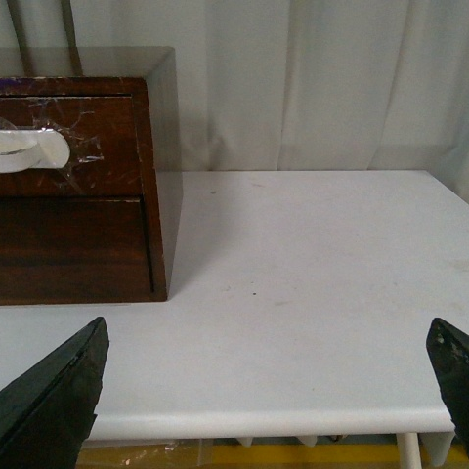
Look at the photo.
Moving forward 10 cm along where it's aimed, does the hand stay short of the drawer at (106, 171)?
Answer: yes
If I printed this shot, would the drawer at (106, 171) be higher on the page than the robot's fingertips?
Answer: Yes.
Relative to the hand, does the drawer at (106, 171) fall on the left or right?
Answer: Going by the photo, left.
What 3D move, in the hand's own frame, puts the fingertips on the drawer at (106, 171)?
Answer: Shift 10.8 cm to the left, 4.1 cm down and 22.4 cm forward.
